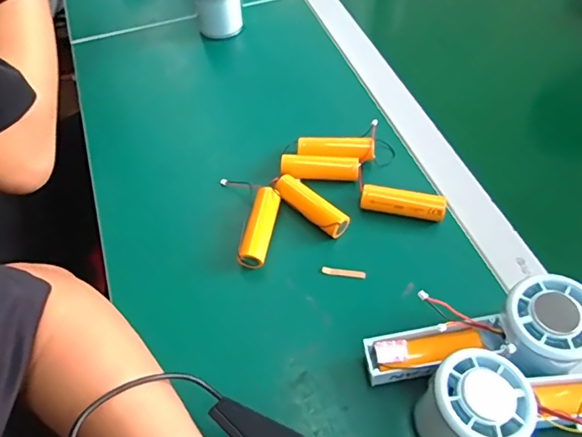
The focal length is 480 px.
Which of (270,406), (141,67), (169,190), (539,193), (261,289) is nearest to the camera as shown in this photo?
(270,406)

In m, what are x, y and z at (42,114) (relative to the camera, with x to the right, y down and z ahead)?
(-0.215, -0.090, 0.421)

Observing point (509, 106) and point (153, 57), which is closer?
point (153, 57)

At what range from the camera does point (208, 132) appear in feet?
1.690

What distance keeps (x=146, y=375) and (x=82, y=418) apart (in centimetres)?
4.1

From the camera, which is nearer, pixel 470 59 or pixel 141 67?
pixel 141 67

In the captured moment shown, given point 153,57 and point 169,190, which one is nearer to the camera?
point 169,190

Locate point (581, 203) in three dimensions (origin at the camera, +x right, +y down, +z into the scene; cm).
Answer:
(66.2, -3.3, 110.1)

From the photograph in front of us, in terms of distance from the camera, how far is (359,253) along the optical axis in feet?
1.340

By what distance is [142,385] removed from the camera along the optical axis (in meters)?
0.290

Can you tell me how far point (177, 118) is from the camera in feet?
1.706

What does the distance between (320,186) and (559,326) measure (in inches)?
8.82

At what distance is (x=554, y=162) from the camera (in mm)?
1168

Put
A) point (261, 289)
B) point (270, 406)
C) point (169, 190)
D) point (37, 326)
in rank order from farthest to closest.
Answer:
point (169, 190) > point (261, 289) > point (270, 406) > point (37, 326)

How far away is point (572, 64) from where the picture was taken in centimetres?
108.4

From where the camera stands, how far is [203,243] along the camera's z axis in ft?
1.390

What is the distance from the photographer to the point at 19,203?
540 mm

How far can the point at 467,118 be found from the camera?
1326 mm

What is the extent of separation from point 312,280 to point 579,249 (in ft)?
2.992

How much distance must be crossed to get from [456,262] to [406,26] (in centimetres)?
110.3

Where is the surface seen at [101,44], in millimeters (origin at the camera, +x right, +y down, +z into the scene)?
(-231, -212, 591)

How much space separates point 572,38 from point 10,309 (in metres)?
1.194

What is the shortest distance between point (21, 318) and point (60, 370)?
39 mm
